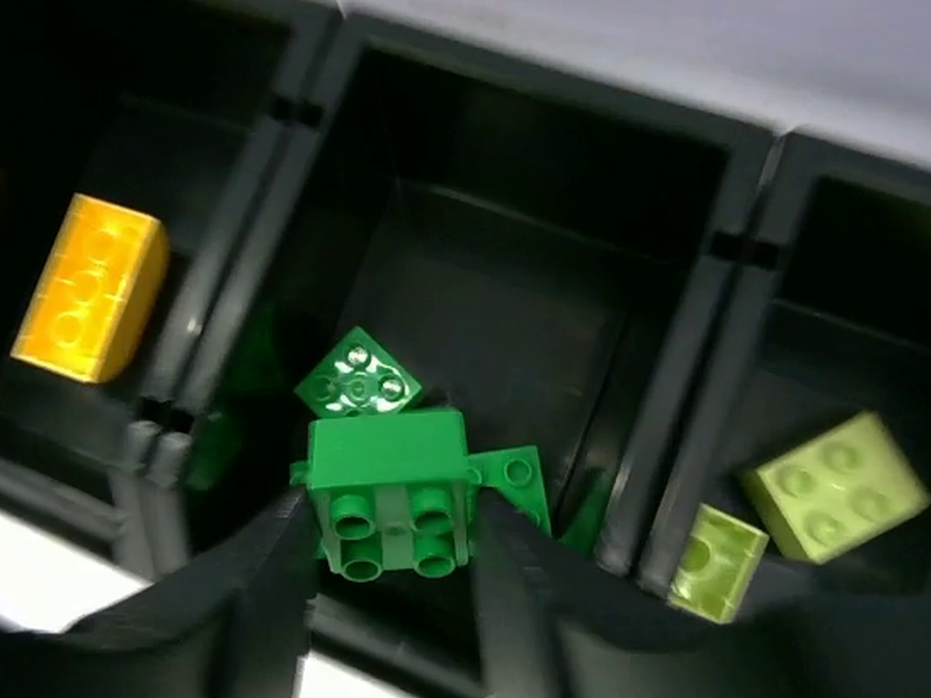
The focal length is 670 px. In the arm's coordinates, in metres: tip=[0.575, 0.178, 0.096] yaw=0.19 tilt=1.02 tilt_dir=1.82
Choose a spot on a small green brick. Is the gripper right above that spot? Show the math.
Small green brick: pixel (846, 486)
Going straight down, the gripper lands at: (392, 499)
Error right in the image ≈ 0.131 m
Error up in the image ≈ 0.004 m
Image right, in the arm's axes = (cos(yaw), sin(yaw)) = (cos(0.19), sin(0.19)) = (0.982, 0.189)
Image up, in the arm's axes = (-sin(yaw), cos(yaw)) = (-0.189, 0.982)
Move = error right × image right + error up × image up = 0.131 × (0.982, 0.189) + 0.004 × (-0.189, 0.982) = (0.128, 0.029) m
New position = tip + move = (0.575, 0.178) + (0.128, 0.029) = (0.703, 0.207) m
Length of the move = √(0.128² + 0.029²) = 0.131 m
Lined up (within 0.02 m)? 0.131 ≥ 0.02, so no
